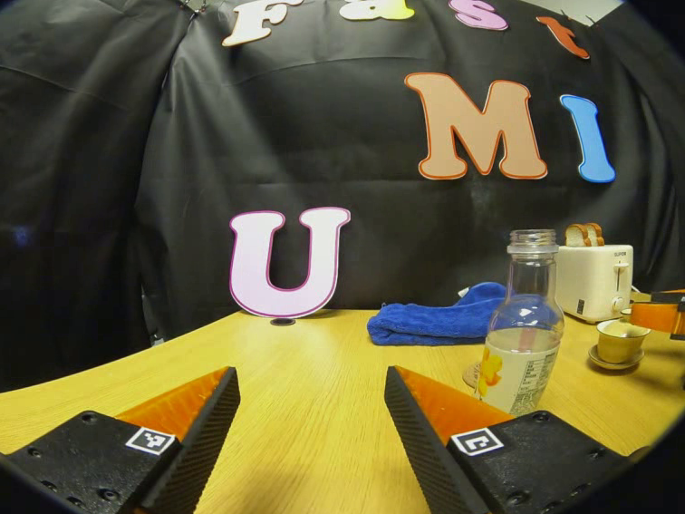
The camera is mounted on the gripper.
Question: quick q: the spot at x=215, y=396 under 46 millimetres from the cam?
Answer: No.

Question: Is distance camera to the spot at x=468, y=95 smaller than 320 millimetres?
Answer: No.

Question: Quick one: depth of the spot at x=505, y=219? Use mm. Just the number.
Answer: 651

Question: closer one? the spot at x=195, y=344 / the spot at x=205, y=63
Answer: spot at x=195, y=344

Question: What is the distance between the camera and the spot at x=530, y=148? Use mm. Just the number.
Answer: 599

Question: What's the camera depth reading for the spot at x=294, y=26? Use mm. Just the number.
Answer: 659

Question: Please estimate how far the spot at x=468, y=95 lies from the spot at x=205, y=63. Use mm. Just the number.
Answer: 860

